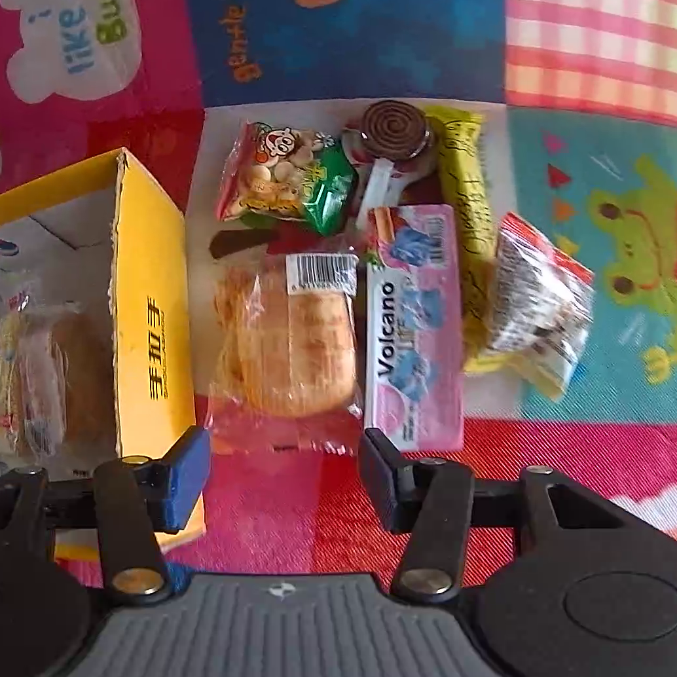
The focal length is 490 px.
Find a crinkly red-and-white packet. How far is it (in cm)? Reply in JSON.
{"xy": [538, 300], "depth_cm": 20.3}
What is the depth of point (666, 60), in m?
0.21
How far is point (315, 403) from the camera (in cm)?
21.9
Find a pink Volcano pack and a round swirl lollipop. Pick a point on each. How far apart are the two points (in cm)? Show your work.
Pink Volcano pack: pixel (417, 333), depth ≈ 22.2 cm
Round swirl lollipop: pixel (392, 130), depth ≈ 26.1 cm
Difference across the image ≈ 11.4 cm
Depth difference = 26.1 − 22.2 = 3.9 cm
Total distance = √(difference across the image² + depth difference²) = √(11.4² + 3.9²) = 12.0 cm
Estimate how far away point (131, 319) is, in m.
0.21
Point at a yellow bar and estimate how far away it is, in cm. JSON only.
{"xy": [466, 209], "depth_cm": 23.3}
